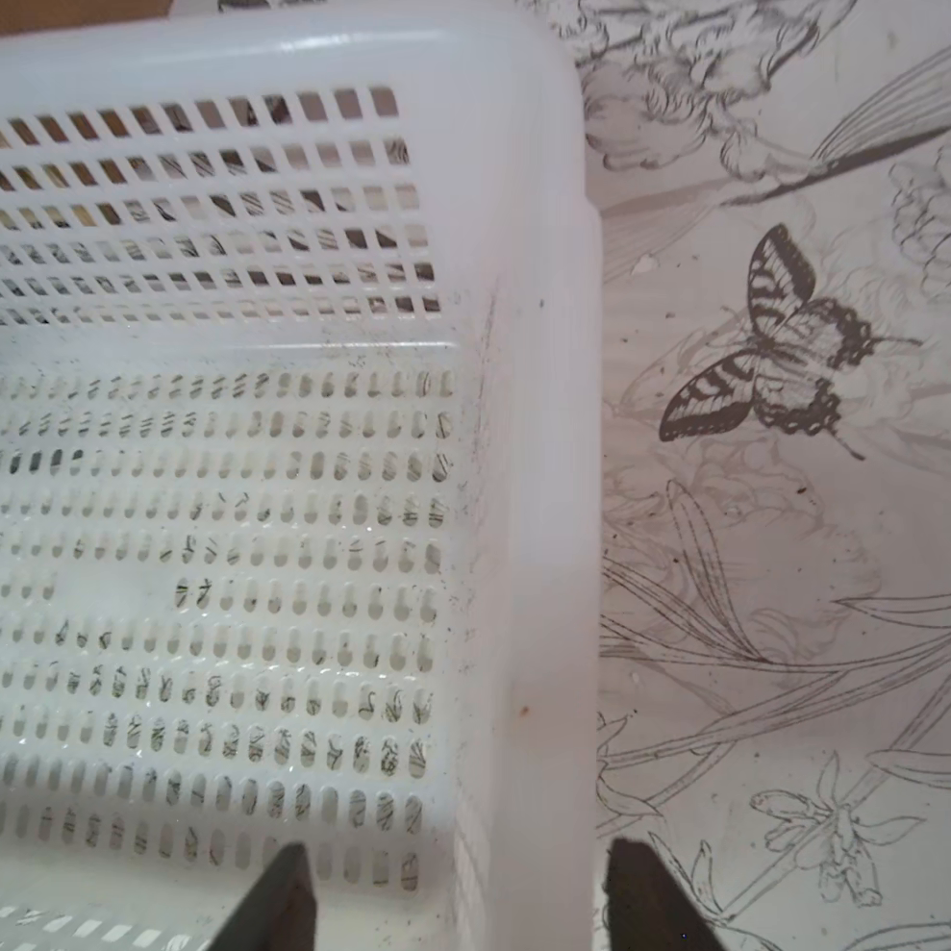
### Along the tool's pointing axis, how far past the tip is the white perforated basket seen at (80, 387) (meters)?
about 0.205 m

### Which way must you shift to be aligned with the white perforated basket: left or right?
left

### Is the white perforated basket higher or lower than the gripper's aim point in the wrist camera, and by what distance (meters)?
up: 0.010 m

